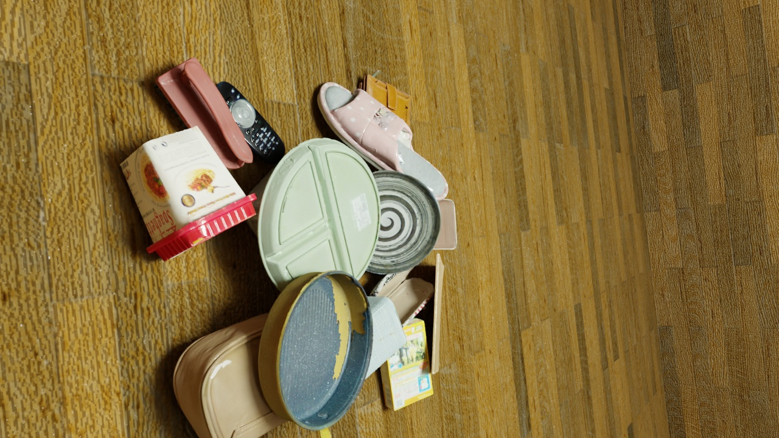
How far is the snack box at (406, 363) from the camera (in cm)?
97.4
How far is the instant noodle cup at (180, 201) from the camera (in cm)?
65.4
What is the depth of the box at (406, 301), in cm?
97.7
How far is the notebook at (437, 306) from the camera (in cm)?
104.8
